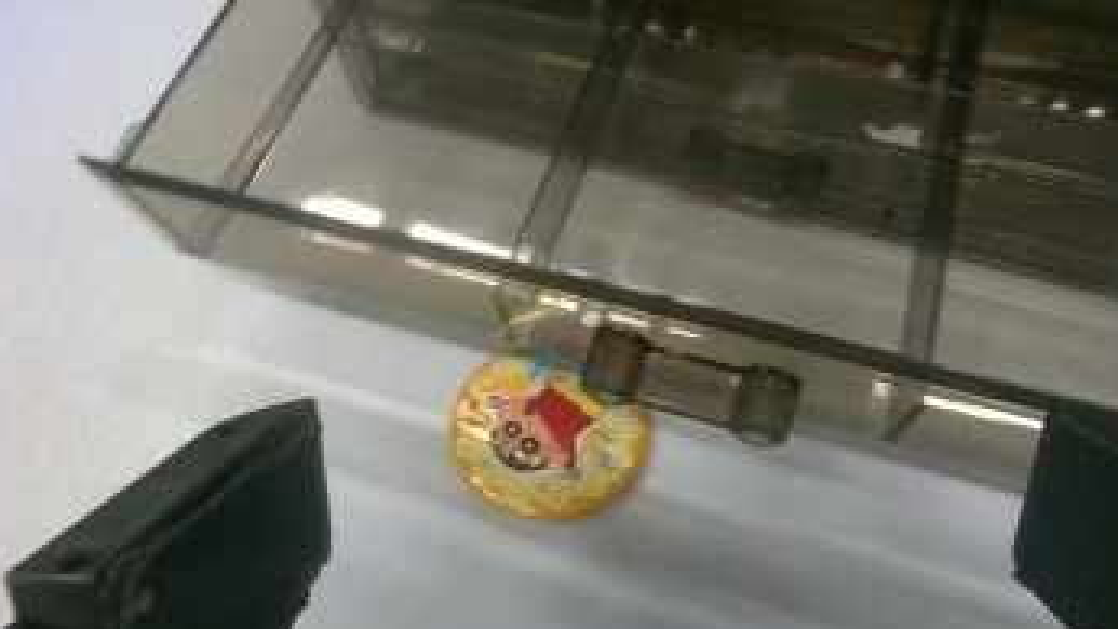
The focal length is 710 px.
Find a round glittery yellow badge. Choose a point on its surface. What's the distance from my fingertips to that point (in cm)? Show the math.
Where the fingertips would meet: pixel (654, 429), depth: about 11.2 cm
Round glittery yellow badge: pixel (549, 449), depth: about 15.3 cm
Ahead = object depth - fingertip depth = 15.3 - 11.2 = 4.1 cm
Right of the fingertips: about -1.9 cm
Down from the fingertips: about 0.7 cm
Total distance = sqrt(ahead^2 + right^2 + down^2) = sqrt(4.1^2 + (-1.9)^2 + 0.7^2) = 4.6 cm
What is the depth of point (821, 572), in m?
0.15
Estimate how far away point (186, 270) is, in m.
0.19
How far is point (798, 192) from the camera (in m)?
0.17
